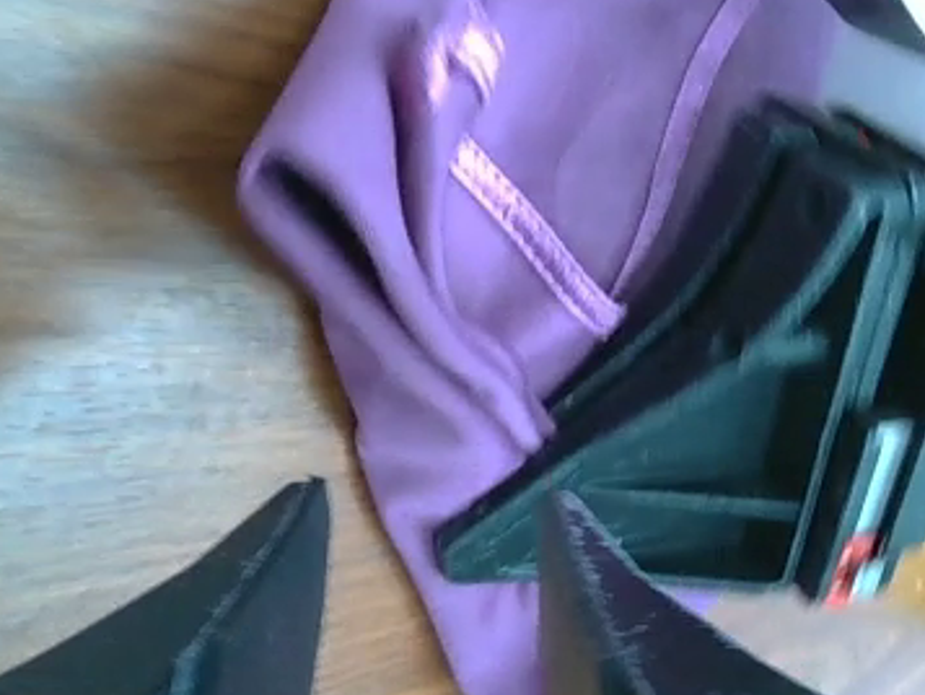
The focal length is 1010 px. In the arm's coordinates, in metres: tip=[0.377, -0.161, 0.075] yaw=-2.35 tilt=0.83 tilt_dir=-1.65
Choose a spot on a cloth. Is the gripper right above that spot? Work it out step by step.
Cloth: pixel (524, 76)
Spot straight below the gripper: (224, 382)
Gap right in the picture ≈ 0.075 m
Gap up in the picture ≈ 0.053 m
Picture right, in the arm's axes = (cos(yaw), sin(yaw)) = (cos(-2.35), sin(-2.35)) = (-0.703, -0.711)
Picture up, in the arm's axes = (-sin(yaw), cos(yaw)) = (0.711, -0.703)
Move = gap right × picture right + gap up × picture up = 0.075 × (-0.703, -0.711) + 0.053 × (0.711, -0.703) = (-0.015, -0.091) m
Target = tip + move = (0.377, -0.161) + (-0.015, -0.091) = (0.362, -0.252) m
Length of the move = √((-0.015)² + (-0.091)²) = 0.092 m
Lined up (within 0.02 m)? 0.092 ≥ 0.02, so no
